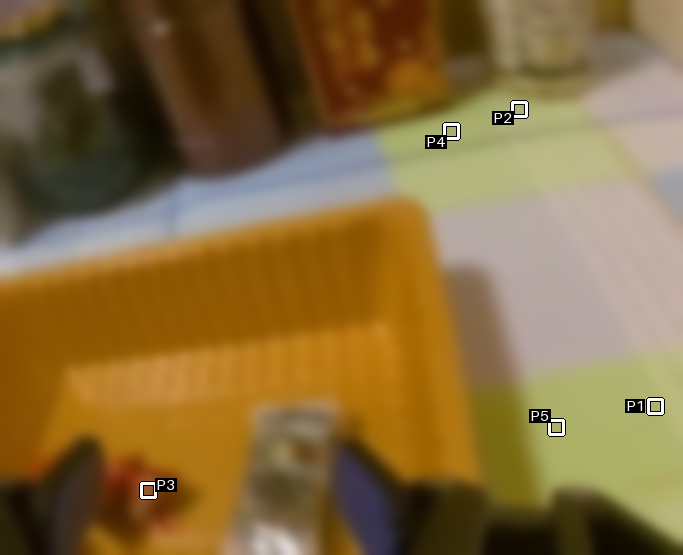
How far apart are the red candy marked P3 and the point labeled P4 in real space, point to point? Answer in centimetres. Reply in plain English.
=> Approximately 34.9 centimeters.
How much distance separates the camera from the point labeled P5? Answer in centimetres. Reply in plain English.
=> I'd say 29.7 centimeters.
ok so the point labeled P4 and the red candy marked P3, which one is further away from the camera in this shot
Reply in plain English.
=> Farther: the point labeled P4
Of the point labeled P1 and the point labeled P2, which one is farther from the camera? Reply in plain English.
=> Looks like the point labeled P2.
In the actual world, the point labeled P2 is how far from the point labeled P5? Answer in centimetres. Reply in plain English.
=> Around 29.3 centimeters.
